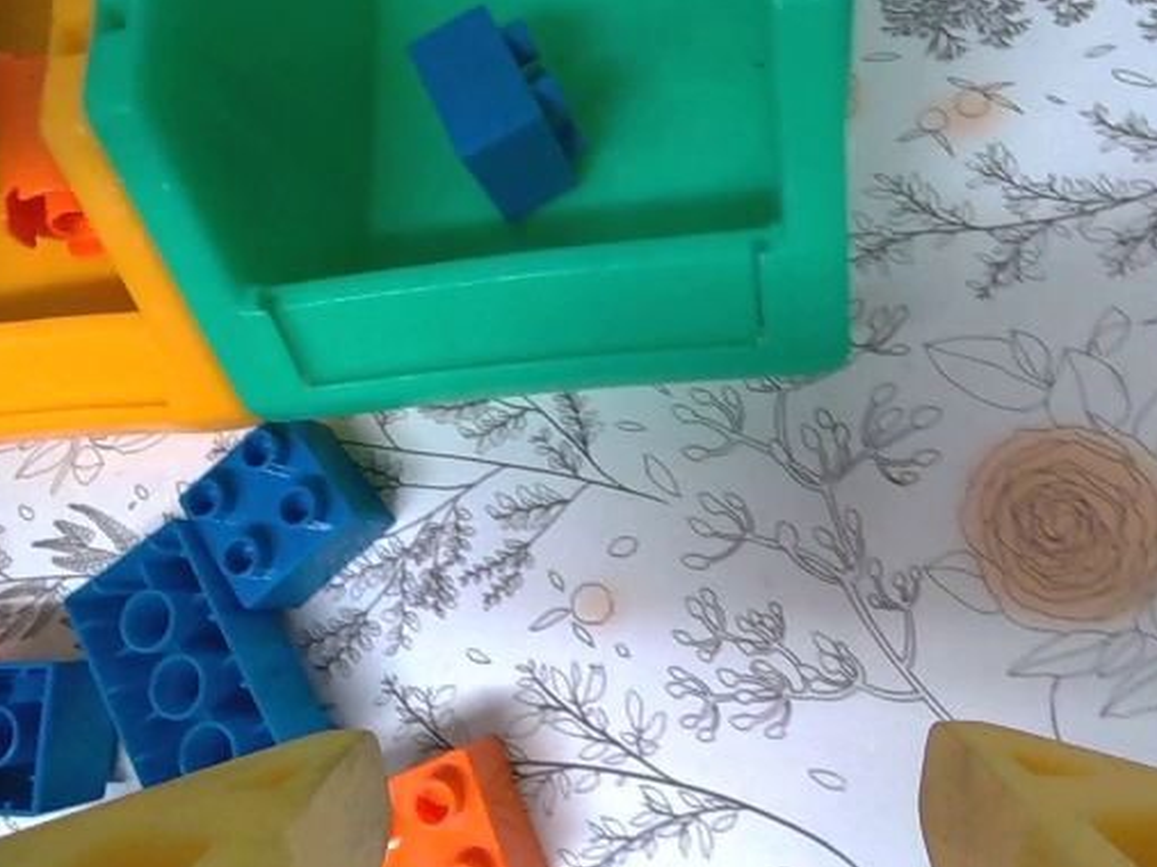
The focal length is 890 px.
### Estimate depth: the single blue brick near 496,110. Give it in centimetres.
17.9 centimetres

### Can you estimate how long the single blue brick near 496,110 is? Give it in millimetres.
42 millimetres

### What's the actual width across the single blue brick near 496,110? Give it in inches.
1.0 inches

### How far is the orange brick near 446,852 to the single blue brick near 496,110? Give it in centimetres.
14.5 centimetres

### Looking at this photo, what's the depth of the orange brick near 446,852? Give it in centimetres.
16.7 centimetres

